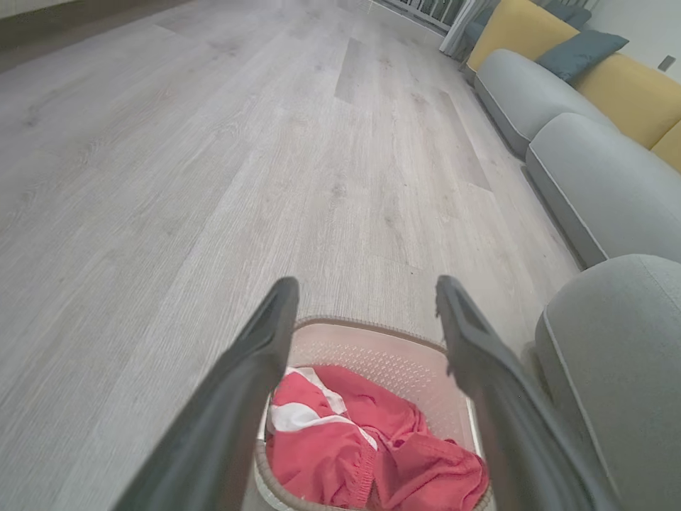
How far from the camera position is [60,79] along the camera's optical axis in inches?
37.38

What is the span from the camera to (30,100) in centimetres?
85.5

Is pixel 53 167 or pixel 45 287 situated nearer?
pixel 45 287

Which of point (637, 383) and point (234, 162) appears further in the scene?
point (234, 162)

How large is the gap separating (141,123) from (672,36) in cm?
324.7

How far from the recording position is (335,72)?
1772 millimetres

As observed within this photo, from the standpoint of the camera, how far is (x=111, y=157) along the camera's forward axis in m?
0.813

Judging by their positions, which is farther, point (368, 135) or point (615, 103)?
point (615, 103)

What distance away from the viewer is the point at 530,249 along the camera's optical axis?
118.9 cm

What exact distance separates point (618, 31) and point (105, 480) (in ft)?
13.009

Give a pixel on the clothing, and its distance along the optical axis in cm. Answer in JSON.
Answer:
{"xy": [351, 447], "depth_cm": 41.8}

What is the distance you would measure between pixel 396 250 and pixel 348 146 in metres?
0.514

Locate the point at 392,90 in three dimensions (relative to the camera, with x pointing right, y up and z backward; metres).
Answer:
(0.291, 0.939, -1.909)

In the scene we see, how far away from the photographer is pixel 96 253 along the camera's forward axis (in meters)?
0.644

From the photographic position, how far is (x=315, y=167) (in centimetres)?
107.6

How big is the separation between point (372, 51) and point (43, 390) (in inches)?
100.54

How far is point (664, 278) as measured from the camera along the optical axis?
545 mm

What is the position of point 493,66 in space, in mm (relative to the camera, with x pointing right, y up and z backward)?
(1114, 1393, -2374)
